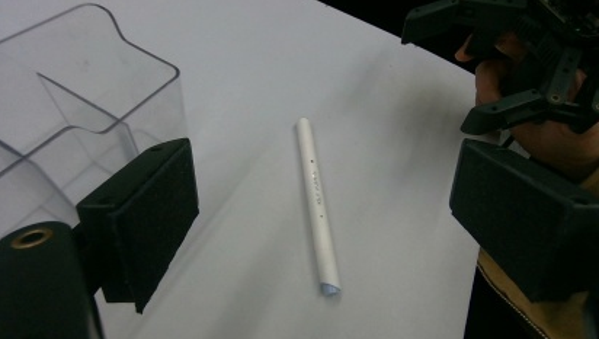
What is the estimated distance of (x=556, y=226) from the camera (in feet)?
0.211

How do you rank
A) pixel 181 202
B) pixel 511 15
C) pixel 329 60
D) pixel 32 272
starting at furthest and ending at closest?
pixel 329 60, pixel 511 15, pixel 181 202, pixel 32 272

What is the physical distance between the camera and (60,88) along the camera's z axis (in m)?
0.167

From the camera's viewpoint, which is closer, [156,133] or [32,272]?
[32,272]

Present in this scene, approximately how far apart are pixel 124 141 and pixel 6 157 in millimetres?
46

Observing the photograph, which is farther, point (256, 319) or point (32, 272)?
point (256, 319)

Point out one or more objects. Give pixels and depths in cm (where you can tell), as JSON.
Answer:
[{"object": "pen", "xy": [319, 205], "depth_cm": 23.5}, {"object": "organizer", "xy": [74, 118]}]

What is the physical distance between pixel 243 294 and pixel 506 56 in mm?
272

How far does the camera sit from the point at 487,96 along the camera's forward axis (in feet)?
0.843

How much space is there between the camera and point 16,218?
5.05 inches

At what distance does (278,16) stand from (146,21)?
0.486ft

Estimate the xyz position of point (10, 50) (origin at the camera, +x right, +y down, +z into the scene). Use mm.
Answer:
(-139, -58, 153)

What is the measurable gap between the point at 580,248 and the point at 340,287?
0.163 metres

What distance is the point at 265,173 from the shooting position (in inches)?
9.98

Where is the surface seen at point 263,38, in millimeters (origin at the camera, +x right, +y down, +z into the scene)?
(-40, -146, 352)

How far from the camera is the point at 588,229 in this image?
62 millimetres

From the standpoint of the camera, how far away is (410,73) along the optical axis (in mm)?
357

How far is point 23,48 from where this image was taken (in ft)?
0.516
